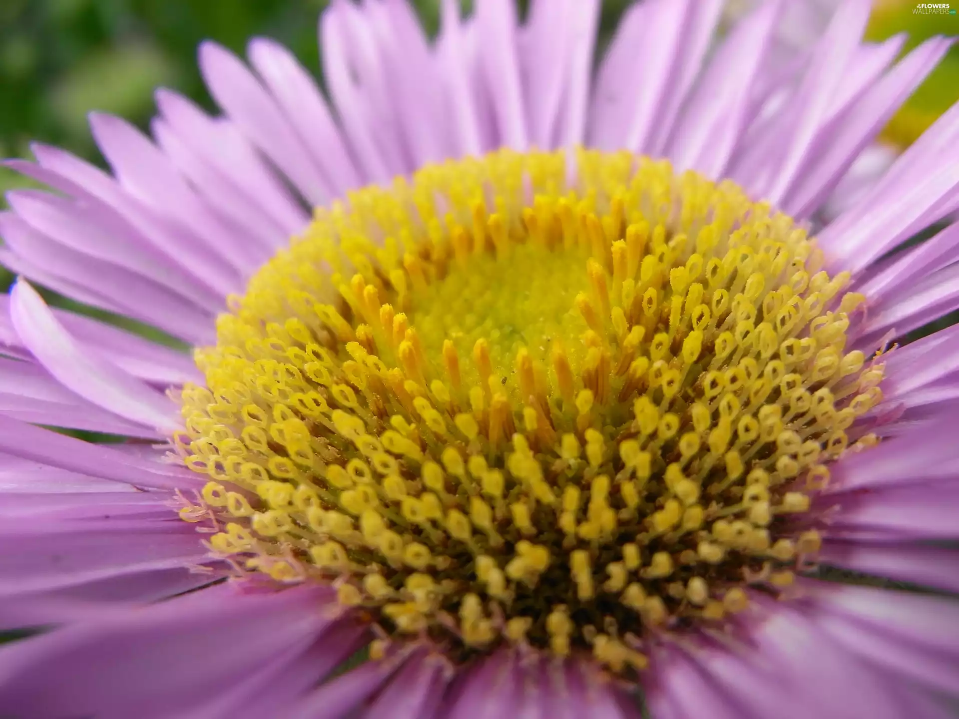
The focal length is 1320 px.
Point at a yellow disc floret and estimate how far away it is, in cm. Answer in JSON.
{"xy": [529, 405], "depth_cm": 3.2}
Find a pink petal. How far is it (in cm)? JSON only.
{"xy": [85, 365], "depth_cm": 3.6}
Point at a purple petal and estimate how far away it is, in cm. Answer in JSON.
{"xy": [99, 238], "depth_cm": 4.1}
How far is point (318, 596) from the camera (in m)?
0.031
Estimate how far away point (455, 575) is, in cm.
3.1
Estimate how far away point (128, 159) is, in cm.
4.3
